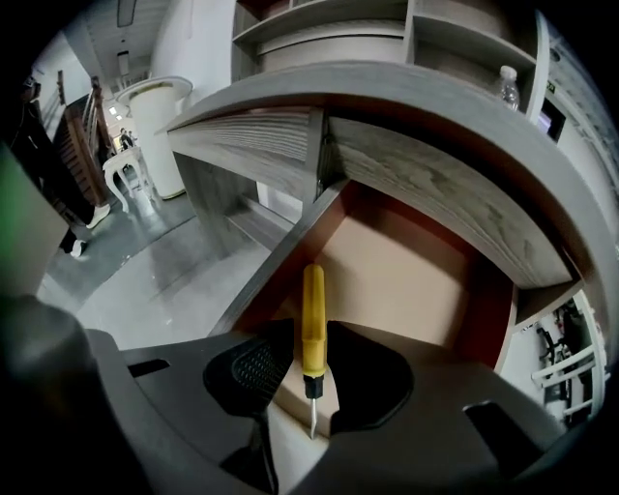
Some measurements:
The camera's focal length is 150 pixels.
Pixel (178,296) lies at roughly 532 millimeters from the camera.
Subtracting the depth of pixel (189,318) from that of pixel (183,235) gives 173 millimeters.
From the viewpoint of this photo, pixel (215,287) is 550 millimeters away.
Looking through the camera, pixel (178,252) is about 623 millimeters away.
